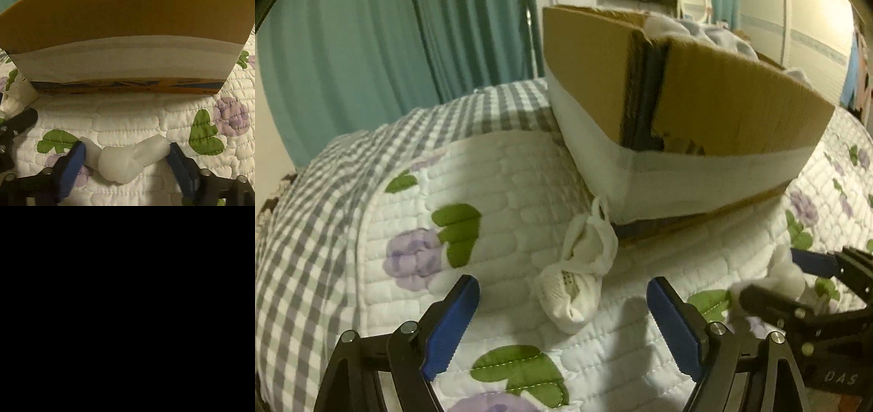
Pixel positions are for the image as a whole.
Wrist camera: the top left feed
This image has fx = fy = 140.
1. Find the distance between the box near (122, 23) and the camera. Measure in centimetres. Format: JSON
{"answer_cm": 5.9}
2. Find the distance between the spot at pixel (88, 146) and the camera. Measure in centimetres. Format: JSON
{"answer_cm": 10.1}
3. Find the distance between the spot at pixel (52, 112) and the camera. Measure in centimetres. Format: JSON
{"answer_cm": 12.8}
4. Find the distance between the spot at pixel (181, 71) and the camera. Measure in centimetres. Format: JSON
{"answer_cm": 8.4}
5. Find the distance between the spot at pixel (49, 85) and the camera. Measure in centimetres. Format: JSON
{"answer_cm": 10.8}
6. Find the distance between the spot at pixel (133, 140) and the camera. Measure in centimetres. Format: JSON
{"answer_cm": 10.7}
